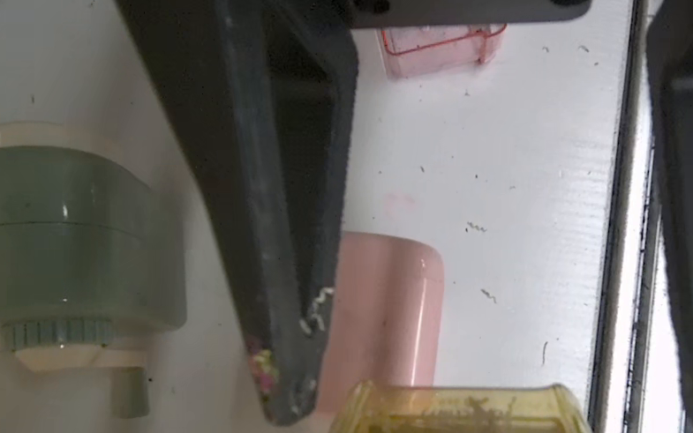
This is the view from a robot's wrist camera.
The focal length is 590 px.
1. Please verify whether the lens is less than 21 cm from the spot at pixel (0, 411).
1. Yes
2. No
2. No
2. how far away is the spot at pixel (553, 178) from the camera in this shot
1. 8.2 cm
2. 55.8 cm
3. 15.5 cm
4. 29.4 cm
4. 29.4 cm
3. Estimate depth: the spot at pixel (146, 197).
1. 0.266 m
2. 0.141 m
1. 0.266 m
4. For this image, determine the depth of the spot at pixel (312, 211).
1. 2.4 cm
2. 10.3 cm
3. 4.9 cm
2. 10.3 cm
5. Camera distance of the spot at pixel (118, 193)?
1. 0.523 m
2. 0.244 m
2. 0.244 m
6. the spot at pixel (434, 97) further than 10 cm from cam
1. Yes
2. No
1. Yes
